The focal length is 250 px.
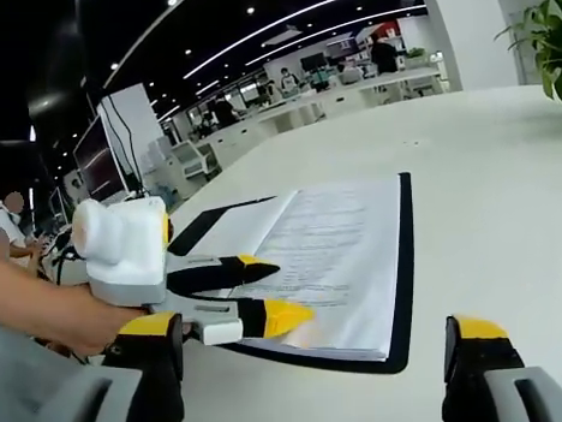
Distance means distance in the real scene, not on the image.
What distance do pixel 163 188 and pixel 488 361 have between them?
4.229 meters

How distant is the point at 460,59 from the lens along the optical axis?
1.710 m

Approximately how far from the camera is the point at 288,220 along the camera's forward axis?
1.236 feet

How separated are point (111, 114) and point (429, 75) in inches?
183.07

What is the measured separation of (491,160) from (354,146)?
13.85 inches

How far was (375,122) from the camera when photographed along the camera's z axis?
2.437ft

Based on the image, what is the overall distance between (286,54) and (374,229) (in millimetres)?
6490

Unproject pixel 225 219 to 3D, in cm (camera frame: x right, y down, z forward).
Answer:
(-11.6, 1.7, 51.8)

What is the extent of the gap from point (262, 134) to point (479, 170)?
2616mm

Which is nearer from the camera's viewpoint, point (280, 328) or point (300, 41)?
point (280, 328)

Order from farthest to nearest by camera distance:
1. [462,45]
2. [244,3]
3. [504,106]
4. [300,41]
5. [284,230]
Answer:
[300,41], [244,3], [462,45], [504,106], [284,230]

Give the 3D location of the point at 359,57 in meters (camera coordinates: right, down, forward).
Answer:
(1.489, -3.079, 4.207)

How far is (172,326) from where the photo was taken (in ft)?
0.405

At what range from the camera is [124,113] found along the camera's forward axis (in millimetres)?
3675

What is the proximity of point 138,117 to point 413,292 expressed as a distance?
4972mm

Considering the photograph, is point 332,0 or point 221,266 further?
point 332,0

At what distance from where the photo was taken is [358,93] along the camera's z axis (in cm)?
211.4

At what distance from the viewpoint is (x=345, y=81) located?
10.539 feet

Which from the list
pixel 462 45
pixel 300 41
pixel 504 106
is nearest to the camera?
pixel 504 106

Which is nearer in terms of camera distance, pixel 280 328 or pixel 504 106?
pixel 280 328

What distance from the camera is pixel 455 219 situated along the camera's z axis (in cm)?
23.7

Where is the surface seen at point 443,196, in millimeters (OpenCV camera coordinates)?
(209, -19, 280)

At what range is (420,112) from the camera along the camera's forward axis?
659mm
